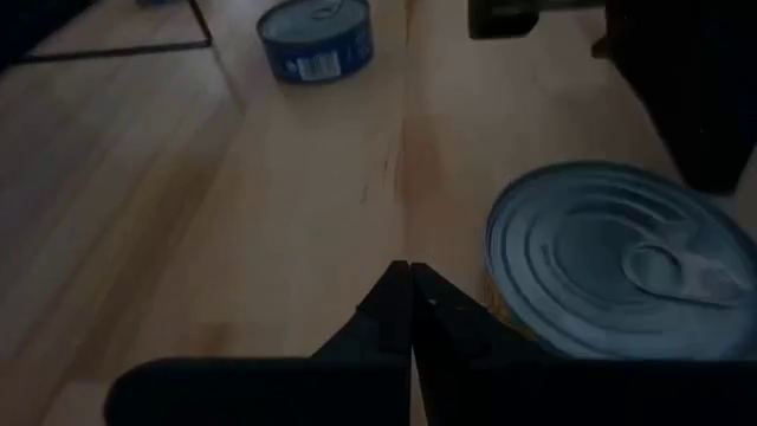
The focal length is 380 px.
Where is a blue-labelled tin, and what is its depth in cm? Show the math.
Pixel: (314, 31)
Edge pixels: (263, 41), (371, 41)
Span in pixels = 371 - 263 = 108 px
Real span: about 7.8 cm
Distance = focal length * real span / span in pixels = 380 * 7.8 / 108 = 27.4 cm
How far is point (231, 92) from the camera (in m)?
0.288
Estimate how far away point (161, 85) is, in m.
0.308
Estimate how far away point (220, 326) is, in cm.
16.3
